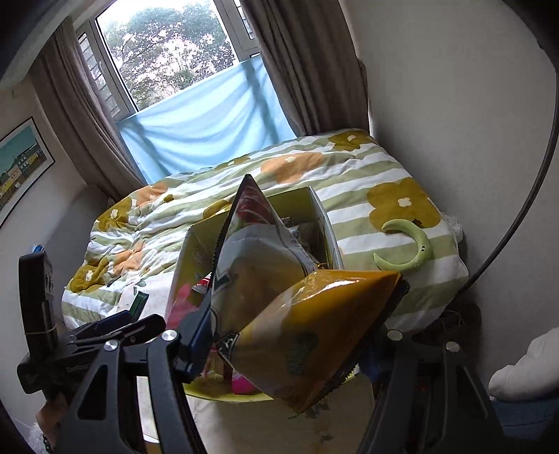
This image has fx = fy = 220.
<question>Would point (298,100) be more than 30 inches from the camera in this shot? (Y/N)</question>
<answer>Y</answer>
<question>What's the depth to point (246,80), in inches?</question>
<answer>~42.0 inches</answer>
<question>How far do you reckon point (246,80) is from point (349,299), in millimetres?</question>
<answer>~1440 millimetres</answer>
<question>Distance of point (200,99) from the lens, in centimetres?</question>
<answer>~110.7 centimetres</answer>
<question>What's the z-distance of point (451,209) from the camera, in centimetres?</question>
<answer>~60.9 centimetres</answer>
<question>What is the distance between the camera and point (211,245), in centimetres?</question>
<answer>~39.5 centimetres</answer>
